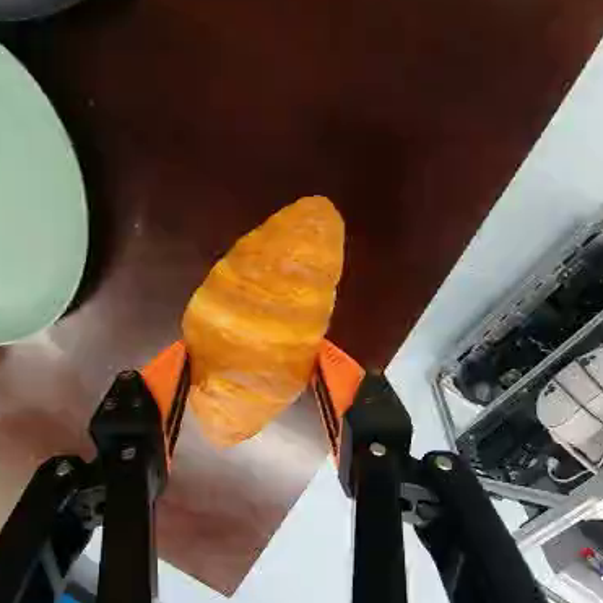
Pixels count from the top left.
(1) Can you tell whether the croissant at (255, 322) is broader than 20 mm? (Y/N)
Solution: Y
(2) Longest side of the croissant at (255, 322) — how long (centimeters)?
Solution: 12.4
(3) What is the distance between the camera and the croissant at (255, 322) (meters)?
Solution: 0.162
